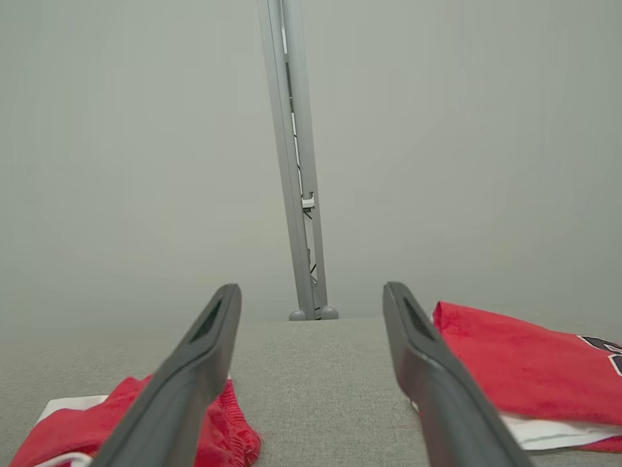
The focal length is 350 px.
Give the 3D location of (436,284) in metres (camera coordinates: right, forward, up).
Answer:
(0.273, 0.763, -0.112)

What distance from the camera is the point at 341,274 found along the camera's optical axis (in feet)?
2.555

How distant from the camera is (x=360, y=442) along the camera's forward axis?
264 millimetres

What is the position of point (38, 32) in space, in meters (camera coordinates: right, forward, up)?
(-0.524, 0.682, 0.386)

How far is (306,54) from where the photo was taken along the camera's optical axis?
26.39 inches

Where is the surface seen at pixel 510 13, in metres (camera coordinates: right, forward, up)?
(0.341, 0.624, 0.376)

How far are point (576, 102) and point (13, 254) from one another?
122.9 centimetres

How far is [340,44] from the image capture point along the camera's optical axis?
0.662 meters

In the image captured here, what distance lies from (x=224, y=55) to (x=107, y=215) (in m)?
0.417

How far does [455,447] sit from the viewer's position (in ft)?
0.195

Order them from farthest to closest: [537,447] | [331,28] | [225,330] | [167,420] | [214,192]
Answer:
[214,192] → [331,28] → [537,447] → [225,330] → [167,420]

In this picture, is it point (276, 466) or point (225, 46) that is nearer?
point (276, 466)

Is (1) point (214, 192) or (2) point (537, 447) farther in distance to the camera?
(1) point (214, 192)

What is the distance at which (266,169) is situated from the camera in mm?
721

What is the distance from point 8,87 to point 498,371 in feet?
3.191

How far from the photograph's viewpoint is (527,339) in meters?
0.332

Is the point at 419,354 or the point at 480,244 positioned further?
the point at 480,244

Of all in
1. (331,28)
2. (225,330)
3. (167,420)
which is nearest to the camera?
(167,420)

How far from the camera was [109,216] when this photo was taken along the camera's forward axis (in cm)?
76.9

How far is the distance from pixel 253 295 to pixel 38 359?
0.416 metres

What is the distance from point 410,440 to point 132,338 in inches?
15.76

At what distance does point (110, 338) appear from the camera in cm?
48.9

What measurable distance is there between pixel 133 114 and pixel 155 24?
0.554 feet
